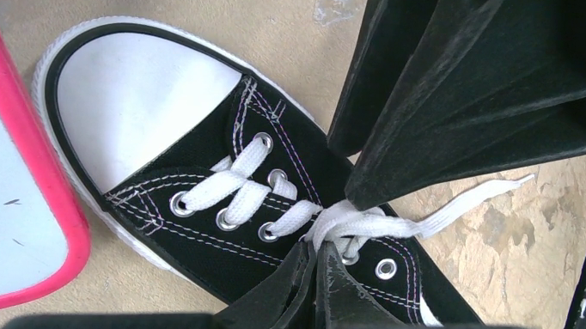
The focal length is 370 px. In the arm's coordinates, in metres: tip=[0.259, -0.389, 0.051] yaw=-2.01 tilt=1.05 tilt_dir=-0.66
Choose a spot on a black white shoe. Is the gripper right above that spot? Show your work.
Black white shoe: at (205, 171)
Where the gripper would land: (292, 251)
Offset right in the picture ≈ -0.044 m
Offset up in the picture ≈ 0.028 m
Picture right, in the arm's axes = (cos(yaw), sin(yaw)) = (cos(-2.01), sin(-2.01)) = (-0.425, -0.905)
Picture up, in the arm's axes = (-sin(yaw), cos(yaw)) = (0.905, -0.425)
Move = offset right · picture right + offset up · picture up = -0.044 · (-0.425, -0.905) + 0.028 · (0.905, -0.425) = (0.044, 0.028) m
New position = tip + move = (0.259, -0.389) + (0.044, 0.028) = (0.303, -0.361) m
Length of the move = √(0.044² + 0.028²) = 0.052 m
Lined up (within 0.02 m)? 0.052 ≥ 0.02, so no
